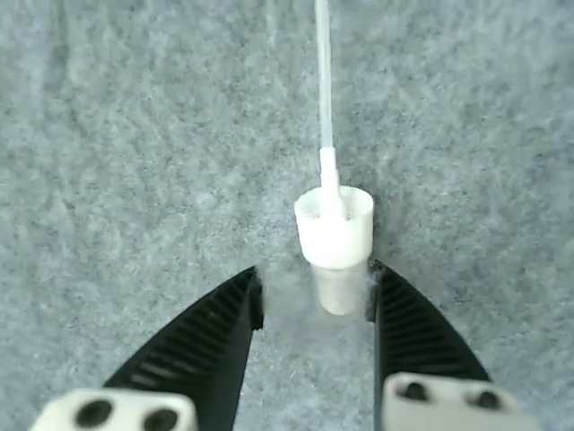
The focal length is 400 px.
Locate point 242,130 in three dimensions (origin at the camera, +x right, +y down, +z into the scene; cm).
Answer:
(-1.4, -2.6, 12.4)

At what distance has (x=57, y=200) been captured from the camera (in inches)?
5.37

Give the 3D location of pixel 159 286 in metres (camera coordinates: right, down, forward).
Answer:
(-0.047, 0.026, 0.149)

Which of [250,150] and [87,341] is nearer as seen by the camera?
[250,150]

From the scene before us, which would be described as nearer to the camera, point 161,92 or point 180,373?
point 180,373

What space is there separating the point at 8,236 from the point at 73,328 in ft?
0.139

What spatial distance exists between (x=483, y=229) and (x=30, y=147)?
14.9 cm

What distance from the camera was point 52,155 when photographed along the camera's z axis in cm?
13.0

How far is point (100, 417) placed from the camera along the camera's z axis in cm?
7.2

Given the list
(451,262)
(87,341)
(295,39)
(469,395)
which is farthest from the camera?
(87,341)

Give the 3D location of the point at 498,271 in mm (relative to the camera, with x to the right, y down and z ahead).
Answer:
(73, 19, 140)

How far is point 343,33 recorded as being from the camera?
0.112m

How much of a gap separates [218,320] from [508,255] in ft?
0.324

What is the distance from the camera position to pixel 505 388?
16.3 cm

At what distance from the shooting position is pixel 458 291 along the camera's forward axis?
0.144m

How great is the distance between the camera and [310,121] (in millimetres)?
123

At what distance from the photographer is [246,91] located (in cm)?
12.0

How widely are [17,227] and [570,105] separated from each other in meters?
0.181

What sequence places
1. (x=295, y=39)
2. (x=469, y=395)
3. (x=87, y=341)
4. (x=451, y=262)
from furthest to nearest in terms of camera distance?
(x=87, y=341), (x=451, y=262), (x=295, y=39), (x=469, y=395)

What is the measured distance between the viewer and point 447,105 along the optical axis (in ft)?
0.390

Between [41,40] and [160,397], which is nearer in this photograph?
[160,397]

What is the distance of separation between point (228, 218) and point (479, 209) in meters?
0.082

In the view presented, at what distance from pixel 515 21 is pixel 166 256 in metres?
0.129
